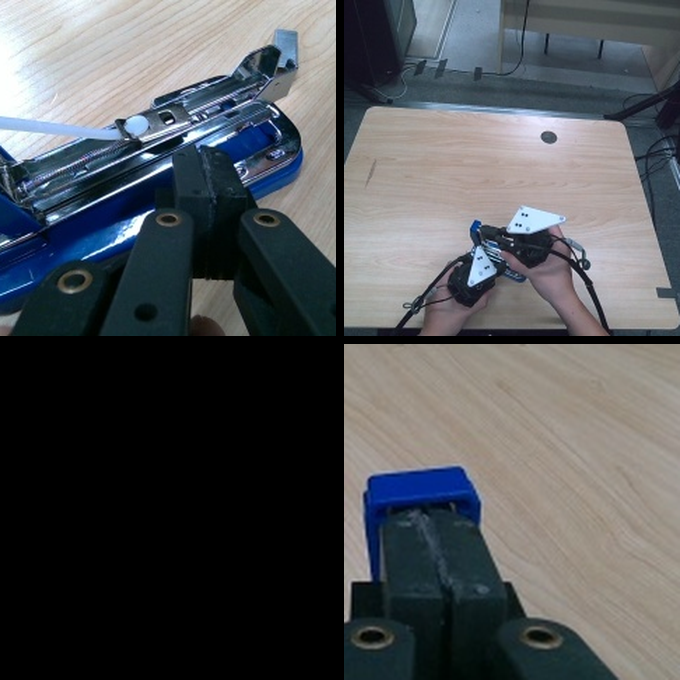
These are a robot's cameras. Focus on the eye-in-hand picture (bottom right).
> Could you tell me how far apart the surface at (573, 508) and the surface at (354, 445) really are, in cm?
approx. 14.1 cm
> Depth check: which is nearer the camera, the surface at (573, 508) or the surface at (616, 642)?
the surface at (616, 642)
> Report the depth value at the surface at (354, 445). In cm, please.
approx. 32.8 cm
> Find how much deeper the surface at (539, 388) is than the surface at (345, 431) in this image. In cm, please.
approx. 6.2 cm
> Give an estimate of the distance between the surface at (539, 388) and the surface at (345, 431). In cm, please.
approx. 14.7 cm
